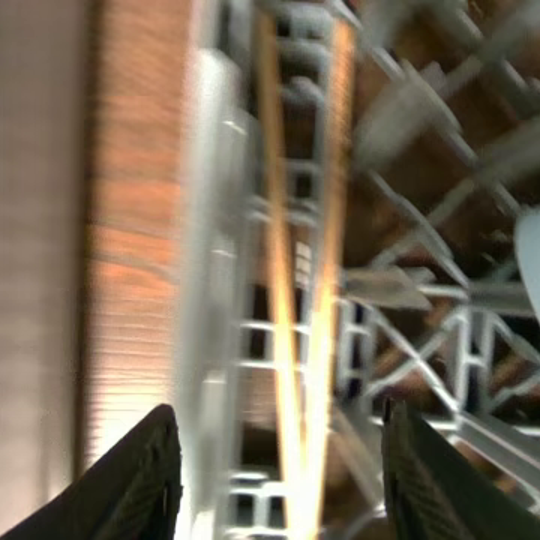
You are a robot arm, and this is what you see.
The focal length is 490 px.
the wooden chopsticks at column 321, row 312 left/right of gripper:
Right.
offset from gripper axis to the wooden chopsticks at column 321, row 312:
Right: 2.0 centimetres, down: 2.8 centimetres.
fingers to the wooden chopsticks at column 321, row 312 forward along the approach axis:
10.2 centimetres.
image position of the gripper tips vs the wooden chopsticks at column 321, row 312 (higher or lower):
Lower.
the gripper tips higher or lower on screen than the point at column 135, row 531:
Higher.
